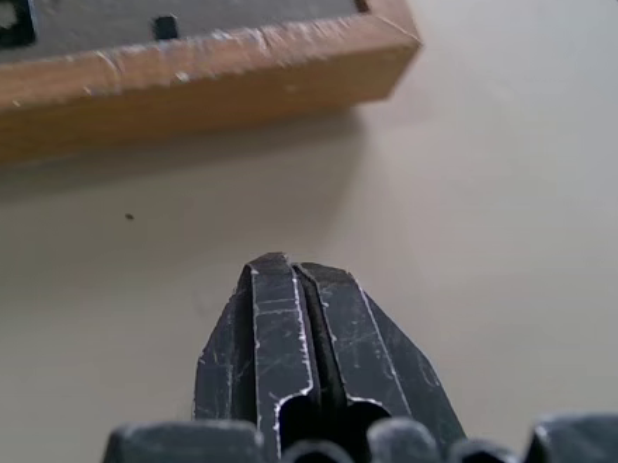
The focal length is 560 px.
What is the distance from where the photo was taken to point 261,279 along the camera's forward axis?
0.081m

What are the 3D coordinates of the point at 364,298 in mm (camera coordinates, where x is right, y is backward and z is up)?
(8, -81, -10)

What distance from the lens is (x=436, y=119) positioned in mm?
159

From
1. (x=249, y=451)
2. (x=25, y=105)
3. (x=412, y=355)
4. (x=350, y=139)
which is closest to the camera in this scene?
(x=249, y=451)

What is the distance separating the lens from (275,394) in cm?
6.3

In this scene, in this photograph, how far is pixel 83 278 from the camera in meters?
0.116

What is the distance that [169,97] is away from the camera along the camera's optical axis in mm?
119

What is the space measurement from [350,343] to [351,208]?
0.234 ft

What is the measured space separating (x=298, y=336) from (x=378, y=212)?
0.074 m

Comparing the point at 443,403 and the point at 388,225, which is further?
the point at 388,225

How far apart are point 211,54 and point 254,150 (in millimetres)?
28

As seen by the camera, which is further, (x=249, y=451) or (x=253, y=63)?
(x=253, y=63)

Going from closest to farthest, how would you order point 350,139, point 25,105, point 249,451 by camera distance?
point 249,451 → point 25,105 → point 350,139

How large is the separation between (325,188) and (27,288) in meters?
0.073

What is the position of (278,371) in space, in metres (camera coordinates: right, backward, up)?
(-0.004, -0.066, -0.017)

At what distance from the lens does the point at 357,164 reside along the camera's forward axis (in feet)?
0.479

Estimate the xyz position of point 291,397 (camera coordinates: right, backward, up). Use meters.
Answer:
(-0.002, -0.062, -0.019)

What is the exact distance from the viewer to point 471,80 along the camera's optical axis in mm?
168

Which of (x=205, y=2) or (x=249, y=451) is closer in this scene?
(x=249, y=451)

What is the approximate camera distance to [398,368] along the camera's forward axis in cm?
7.0

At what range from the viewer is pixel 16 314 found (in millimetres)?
109

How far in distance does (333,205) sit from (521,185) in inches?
2.10

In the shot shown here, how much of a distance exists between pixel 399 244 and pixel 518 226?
0.033 meters
